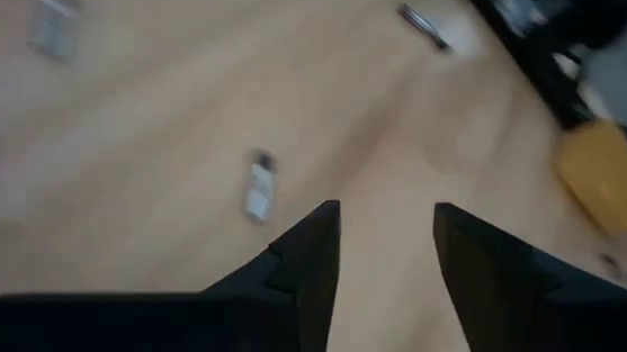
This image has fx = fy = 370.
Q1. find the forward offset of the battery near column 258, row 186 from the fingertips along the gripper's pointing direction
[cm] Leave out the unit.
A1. 11.1

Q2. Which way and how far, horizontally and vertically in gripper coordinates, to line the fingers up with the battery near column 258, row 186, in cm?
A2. 7.0 to the left / 4.2 down

